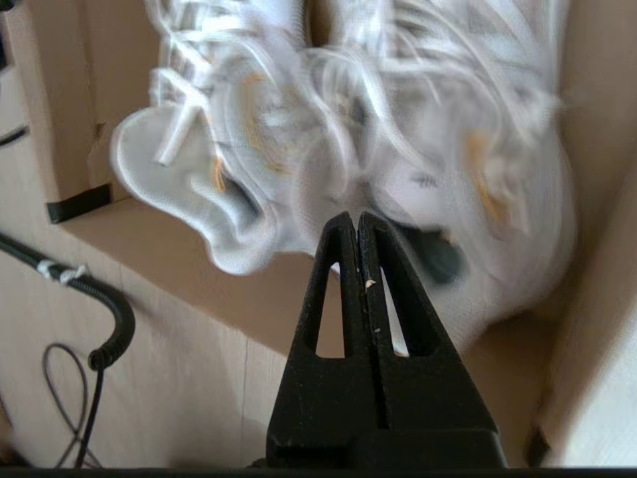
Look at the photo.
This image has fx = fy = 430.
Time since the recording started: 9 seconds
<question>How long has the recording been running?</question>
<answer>9 seconds</answer>
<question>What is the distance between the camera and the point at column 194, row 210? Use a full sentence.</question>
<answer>Looking through the camera, the point at column 194, row 210 is about 23.8cm away.</answer>
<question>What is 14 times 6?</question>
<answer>14 times 6 is 84.</answer>
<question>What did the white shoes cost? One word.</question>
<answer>Unknown</answer>
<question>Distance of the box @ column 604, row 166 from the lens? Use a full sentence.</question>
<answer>The camera sees the box @ column 604, row 166 at a depth of 23.1cm.</answer>
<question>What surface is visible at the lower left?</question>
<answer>A pale, wood-look surface</answer>
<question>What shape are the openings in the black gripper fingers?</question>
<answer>They are roughly triangular, narrowing toward the tips.</answer>
